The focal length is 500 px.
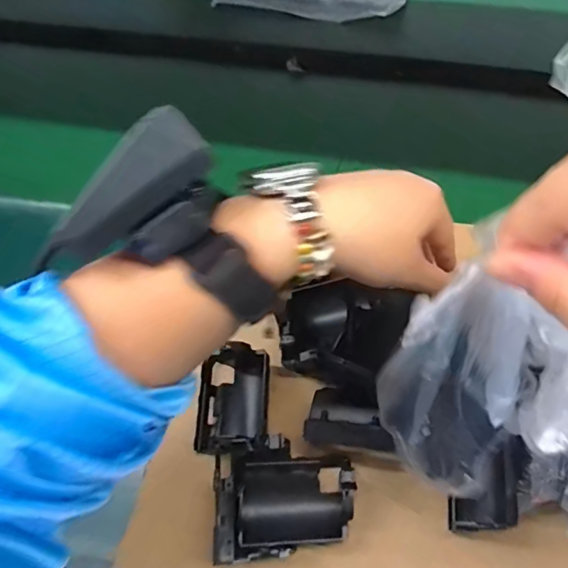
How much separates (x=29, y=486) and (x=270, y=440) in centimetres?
13.7

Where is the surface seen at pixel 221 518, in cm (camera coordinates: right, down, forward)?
(-3.4, 14.2, 30.8)

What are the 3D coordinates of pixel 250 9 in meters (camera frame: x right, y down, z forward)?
(-0.043, -0.448, 0.858)

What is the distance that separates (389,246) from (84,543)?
369 millimetres

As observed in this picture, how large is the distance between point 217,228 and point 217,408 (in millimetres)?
186

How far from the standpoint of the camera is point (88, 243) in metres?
0.22

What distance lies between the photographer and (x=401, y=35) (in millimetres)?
818

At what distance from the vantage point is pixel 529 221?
5.46 inches

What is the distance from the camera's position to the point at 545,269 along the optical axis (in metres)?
0.14

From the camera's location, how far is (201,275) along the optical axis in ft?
0.76

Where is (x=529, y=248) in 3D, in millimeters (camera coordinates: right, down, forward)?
(76, -11, 141)

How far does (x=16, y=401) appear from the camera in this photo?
0.672 feet

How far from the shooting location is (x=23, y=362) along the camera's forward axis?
0.21m

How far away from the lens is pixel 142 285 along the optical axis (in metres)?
0.23

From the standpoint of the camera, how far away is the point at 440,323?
6.88 inches
